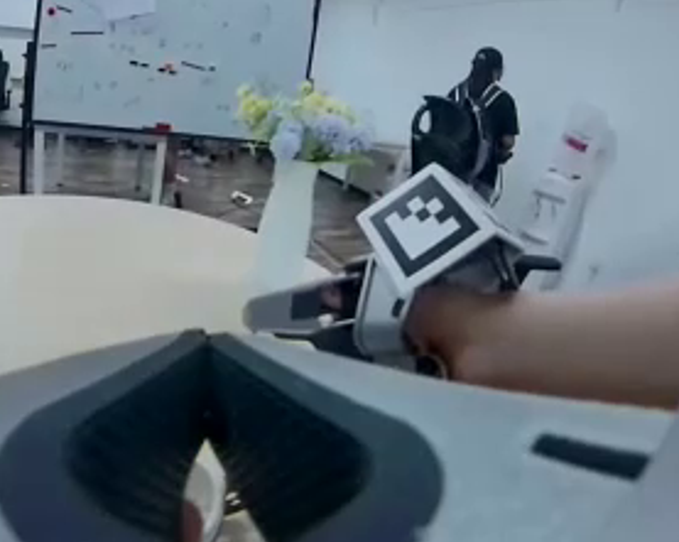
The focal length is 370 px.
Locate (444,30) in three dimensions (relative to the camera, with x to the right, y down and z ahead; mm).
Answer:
(1062, -1993, 2897)

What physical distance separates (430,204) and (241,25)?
1.389 metres

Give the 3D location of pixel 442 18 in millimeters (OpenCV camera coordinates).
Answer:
(1064, -2116, 2880)

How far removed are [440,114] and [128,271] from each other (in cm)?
117.2

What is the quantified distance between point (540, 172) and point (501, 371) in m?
2.843

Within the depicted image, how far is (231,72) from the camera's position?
1.277 meters

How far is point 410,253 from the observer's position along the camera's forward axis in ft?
0.752

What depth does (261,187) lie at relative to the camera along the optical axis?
346.8cm

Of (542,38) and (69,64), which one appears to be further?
(542,38)

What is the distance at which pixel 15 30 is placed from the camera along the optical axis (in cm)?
231.6

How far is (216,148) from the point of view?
3.908 m

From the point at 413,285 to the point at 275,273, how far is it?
0.449 meters

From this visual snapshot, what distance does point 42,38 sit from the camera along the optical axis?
82.7 cm

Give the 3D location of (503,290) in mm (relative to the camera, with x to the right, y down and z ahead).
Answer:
(103, 15, 248)

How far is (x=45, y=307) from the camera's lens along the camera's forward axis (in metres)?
0.413

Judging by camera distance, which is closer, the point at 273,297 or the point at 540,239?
the point at 273,297

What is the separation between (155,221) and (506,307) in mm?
744

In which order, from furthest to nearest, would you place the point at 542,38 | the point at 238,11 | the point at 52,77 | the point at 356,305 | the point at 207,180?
the point at 207,180 → the point at 542,38 → the point at 238,11 → the point at 52,77 → the point at 356,305

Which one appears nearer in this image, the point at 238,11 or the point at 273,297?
the point at 273,297

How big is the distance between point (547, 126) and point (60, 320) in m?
2.990

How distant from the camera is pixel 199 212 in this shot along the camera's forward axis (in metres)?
2.581

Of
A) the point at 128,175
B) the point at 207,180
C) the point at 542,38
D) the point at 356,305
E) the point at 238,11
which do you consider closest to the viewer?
the point at 356,305

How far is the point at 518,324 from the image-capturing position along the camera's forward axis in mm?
220
